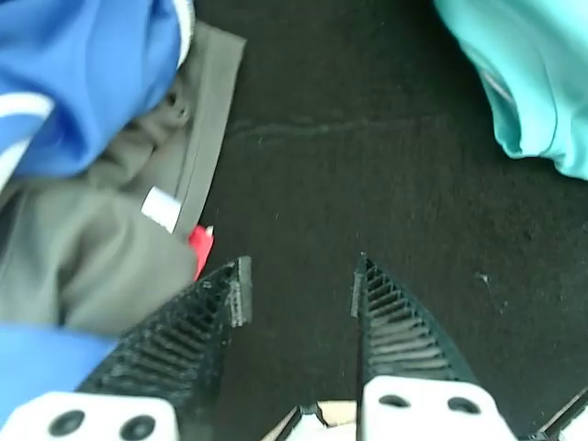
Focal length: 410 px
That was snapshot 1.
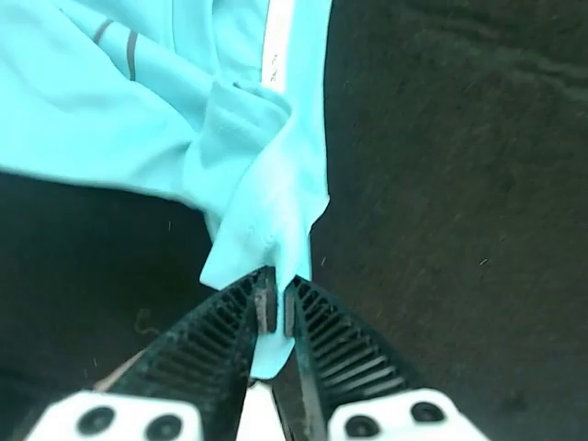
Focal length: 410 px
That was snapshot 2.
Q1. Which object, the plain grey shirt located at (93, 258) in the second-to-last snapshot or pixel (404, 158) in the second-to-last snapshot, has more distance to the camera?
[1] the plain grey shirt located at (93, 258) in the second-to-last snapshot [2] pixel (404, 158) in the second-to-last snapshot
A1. 2

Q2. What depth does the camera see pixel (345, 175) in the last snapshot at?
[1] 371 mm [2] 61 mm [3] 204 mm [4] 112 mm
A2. 3

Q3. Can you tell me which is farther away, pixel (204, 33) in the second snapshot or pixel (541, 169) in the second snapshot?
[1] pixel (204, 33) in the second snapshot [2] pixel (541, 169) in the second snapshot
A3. 2

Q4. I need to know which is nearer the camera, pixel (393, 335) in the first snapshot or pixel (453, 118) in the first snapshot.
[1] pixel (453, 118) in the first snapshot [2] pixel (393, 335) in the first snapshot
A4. 2

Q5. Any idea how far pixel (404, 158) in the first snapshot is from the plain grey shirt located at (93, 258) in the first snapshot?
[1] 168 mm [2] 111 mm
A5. 1

